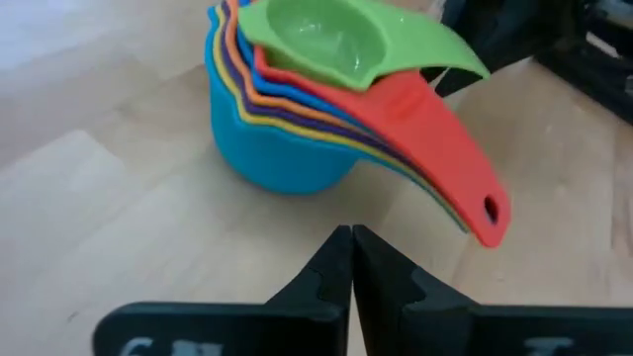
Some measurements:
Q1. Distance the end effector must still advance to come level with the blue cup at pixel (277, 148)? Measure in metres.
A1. 0.031

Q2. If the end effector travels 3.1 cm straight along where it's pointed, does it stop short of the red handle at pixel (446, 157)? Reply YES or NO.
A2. NO

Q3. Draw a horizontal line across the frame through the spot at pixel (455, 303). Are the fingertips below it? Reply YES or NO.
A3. NO

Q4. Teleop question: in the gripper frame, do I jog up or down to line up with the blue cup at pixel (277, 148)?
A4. up

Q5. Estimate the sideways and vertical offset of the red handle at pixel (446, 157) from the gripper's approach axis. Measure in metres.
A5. right: 0.037, up: 0.023

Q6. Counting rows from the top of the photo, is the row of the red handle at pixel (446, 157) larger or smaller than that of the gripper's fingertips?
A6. smaller

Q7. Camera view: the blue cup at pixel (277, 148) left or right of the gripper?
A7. left

